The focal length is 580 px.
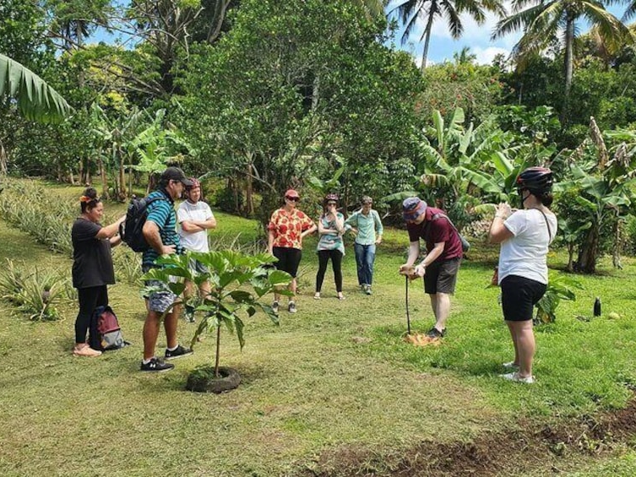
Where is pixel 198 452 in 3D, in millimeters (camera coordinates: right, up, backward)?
(-716, -1289, -3469)

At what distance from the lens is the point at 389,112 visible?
511 inches

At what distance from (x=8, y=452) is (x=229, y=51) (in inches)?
392

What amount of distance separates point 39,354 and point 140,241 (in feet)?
6.99

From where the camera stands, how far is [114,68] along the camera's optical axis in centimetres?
2667

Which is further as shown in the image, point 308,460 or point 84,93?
point 84,93

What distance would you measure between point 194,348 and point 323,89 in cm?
814

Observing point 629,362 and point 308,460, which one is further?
point 629,362

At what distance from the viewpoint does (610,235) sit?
11954 mm

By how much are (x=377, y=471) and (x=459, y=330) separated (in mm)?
3246

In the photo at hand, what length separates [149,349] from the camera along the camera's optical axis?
4836 millimetres

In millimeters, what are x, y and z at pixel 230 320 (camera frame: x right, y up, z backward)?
(-647, -603, -4251)

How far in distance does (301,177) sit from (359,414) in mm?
10372

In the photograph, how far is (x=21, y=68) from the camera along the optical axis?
24.4 feet

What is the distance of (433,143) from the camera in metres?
16.4

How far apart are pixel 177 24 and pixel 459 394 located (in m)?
25.8

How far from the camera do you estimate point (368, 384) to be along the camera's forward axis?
4.62m

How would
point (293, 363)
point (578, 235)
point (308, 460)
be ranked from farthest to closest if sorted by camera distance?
point (578, 235) > point (293, 363) > point (308, 460)

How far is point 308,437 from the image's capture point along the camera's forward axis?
368cm

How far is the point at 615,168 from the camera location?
36.1ft

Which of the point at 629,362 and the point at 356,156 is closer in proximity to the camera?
the point at 629,362

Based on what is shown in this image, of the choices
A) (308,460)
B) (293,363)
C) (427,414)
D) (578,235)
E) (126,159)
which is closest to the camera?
(308,460)

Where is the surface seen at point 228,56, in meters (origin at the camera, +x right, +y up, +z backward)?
(-1.86, 3.78, -11.97)
